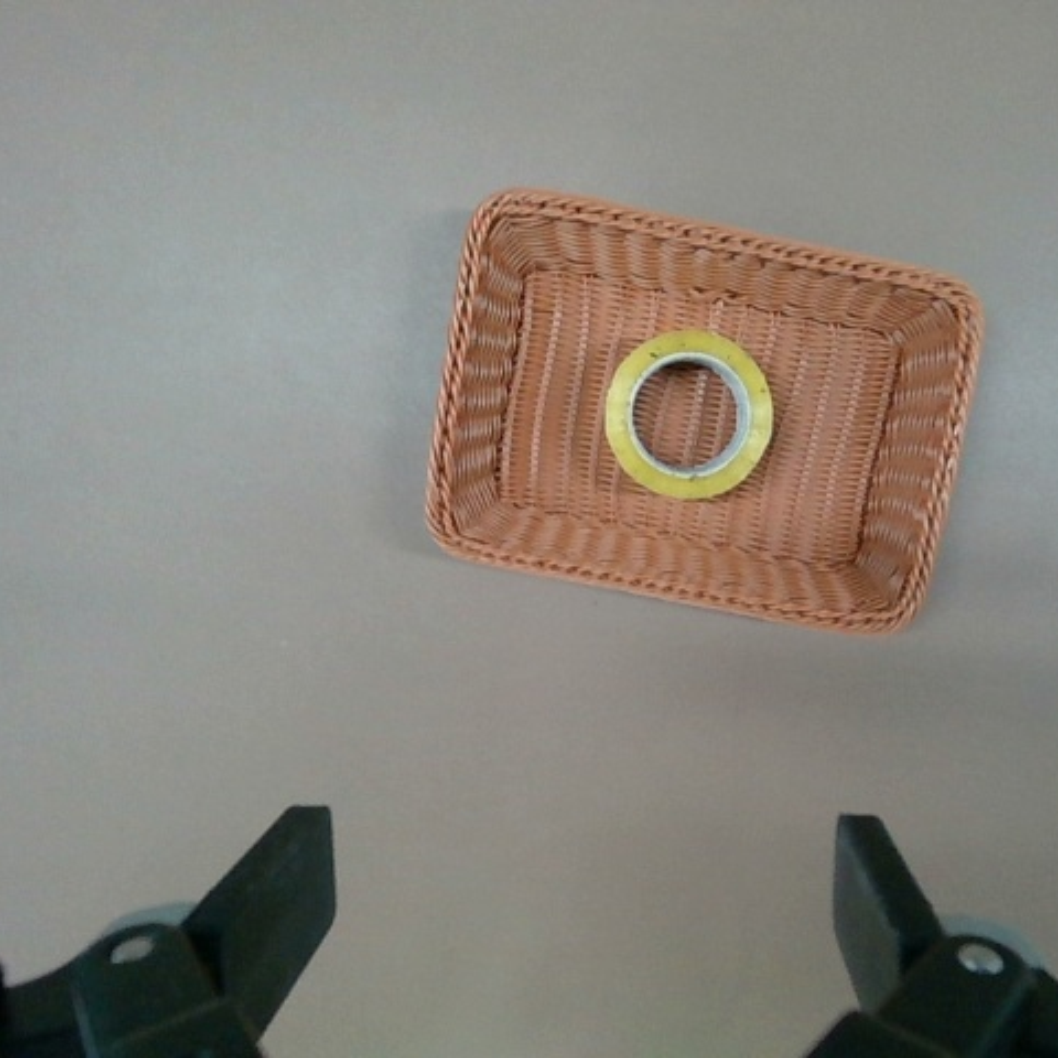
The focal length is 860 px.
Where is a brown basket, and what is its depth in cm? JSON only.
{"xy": [865, 342], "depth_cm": 61.6}
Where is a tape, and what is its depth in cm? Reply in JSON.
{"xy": [717, 474], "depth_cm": 58.2}
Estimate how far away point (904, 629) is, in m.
0.646
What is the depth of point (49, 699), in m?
0.647
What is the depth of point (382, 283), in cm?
61.2
